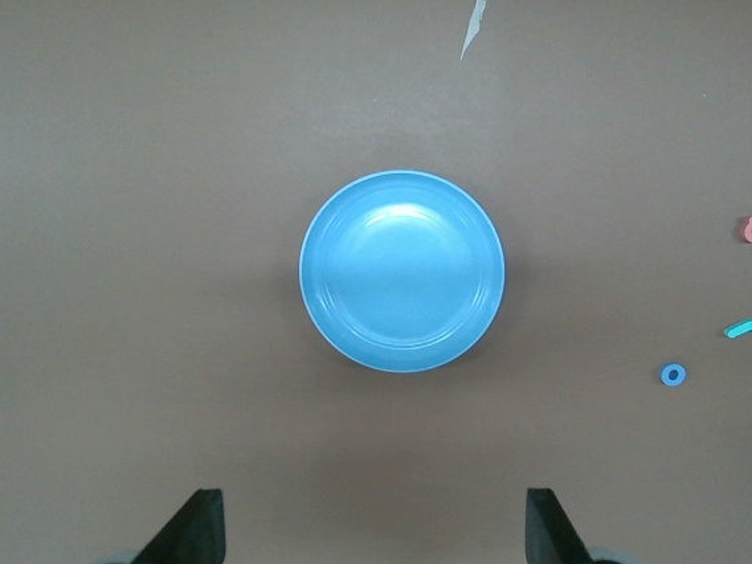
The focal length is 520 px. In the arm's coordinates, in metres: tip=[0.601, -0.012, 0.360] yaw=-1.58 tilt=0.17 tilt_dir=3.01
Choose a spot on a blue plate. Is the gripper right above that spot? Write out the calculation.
Blue plate: at (403, 264)
Going straight down, the gripper lands at: (406, 276)
Error right in the picture ≈ -0.002 m
Error up in the picture ≈ 0.013 m
Picture right, in the arm's axes = (cos(yaw), sin(yaw)) = (cos(-1.58), sin(-1.58)) = (-0.009, -1.000)
Picture up, in the arm's axes = (-sin(yaw), cos(yaw)) = (1.000, -0.009)
Move = error right * picture right + error up * picture up = -0.002 * (-0.009, -1.000) + 0.013 * (1.000, -0.009) = (0.013, 0.002) m
Goal = tip + move = (0.601, -0.012) + (0.013, 0.002) = (0.614, -0.010) m
Length of the move = sqrt(0.013^2 + 0.002^2) = 0.013 m
Lined up (within 0.02 m)? 0.013 < 0.02, so yes
